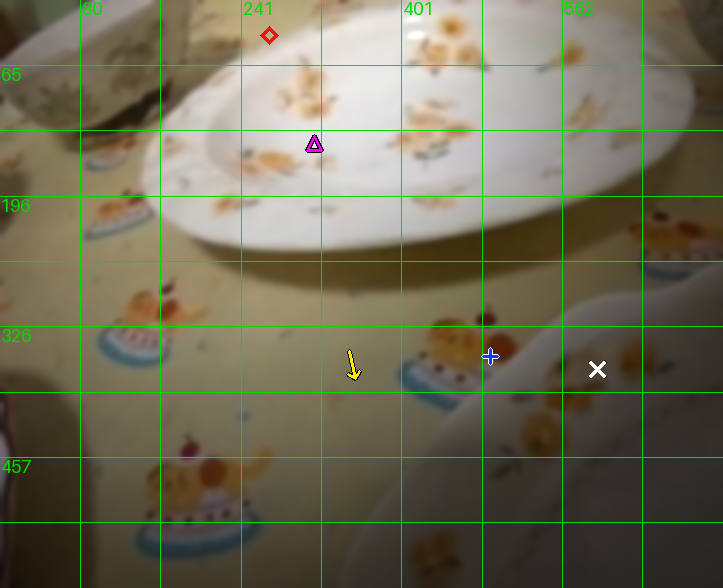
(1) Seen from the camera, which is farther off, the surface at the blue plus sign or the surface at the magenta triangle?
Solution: the surface at the magenta triangle
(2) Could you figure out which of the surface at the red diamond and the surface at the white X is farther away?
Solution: the surface at the red diamond
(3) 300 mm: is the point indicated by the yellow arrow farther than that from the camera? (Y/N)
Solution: N
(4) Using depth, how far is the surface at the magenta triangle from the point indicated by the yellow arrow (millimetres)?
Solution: 124 mm
